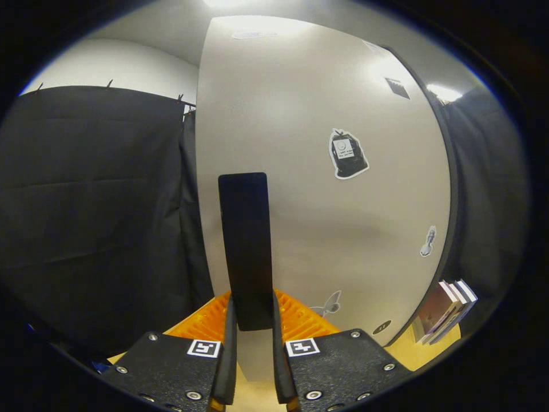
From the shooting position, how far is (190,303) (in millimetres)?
860

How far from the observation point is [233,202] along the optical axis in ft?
0.385

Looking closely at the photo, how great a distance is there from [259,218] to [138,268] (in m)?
0.935

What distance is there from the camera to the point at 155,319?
67.2 centimetres

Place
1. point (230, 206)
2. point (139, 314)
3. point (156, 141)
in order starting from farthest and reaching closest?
point (156, 141) > point (139, 314) > point (230, 206)

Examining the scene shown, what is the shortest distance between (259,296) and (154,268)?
925mm

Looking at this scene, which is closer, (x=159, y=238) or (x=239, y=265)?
(x=239, y=265)

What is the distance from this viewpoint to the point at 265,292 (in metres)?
0.128

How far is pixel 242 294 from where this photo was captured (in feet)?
0.401

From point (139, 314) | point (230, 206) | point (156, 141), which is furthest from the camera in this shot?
point (156, 141)

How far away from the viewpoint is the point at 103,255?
0.558 m

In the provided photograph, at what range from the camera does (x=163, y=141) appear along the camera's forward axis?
919 mm

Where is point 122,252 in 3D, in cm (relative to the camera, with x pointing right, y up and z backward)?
(-71.5, -24.8, -64.5)

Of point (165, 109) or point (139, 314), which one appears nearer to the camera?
point (139, 314)

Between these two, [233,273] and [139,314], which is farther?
[139,314]

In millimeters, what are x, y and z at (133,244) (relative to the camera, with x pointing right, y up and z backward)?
(-679, -207, -705)

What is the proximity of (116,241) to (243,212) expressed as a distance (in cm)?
89.3

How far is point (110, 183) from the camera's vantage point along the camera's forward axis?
633 millimetres

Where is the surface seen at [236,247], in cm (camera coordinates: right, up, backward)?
(-2.5, -3.1, -11.9)

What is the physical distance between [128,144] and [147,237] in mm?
582

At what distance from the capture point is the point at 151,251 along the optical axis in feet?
2.550

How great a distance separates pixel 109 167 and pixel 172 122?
1.875 feet

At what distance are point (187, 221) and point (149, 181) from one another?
330mm
